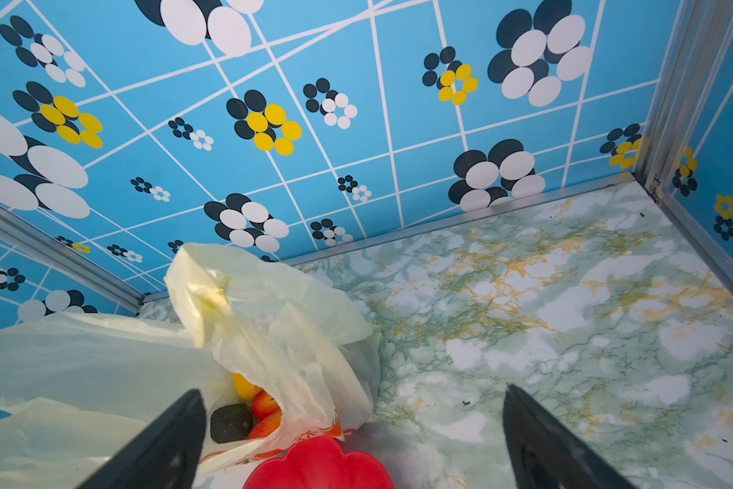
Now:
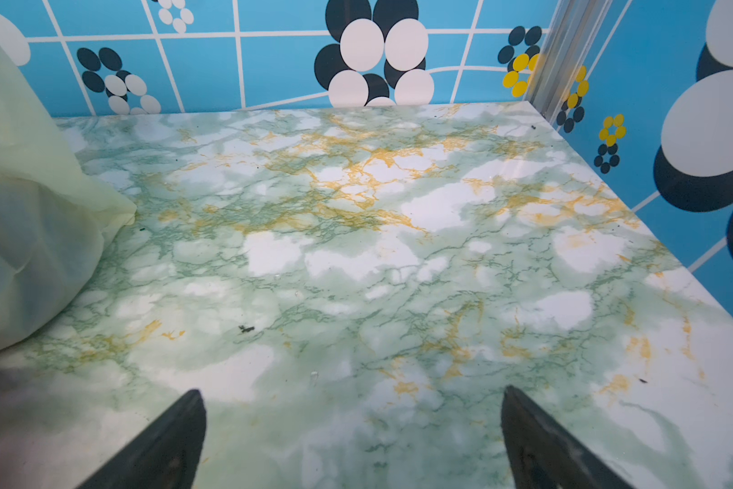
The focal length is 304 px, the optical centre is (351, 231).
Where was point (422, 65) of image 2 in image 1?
[532, 172]
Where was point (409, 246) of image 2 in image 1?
[549, 344]
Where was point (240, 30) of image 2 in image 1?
[399, 190]
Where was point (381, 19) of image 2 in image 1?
[494, 158]
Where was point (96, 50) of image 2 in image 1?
[320, 221]
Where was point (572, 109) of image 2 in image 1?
[685, 178]
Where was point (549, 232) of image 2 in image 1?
[656, 326]
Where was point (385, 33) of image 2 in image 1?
[499, 164]
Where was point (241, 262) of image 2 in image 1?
[449, 361]
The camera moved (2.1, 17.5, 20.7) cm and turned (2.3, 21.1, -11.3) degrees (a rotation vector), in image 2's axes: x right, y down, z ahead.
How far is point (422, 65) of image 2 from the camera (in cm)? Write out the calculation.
Match in image 1: (532, 172)
Lens distortion: small, but non-square pixels can throw off triangulation
Depth by eye ~ 39.7 cm
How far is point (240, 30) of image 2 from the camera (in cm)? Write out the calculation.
Match in image 1: (399, 190)
Lens distortion: small, but non-square pixels can throw off triangulation
Depth by eye ~ 36.0 cm
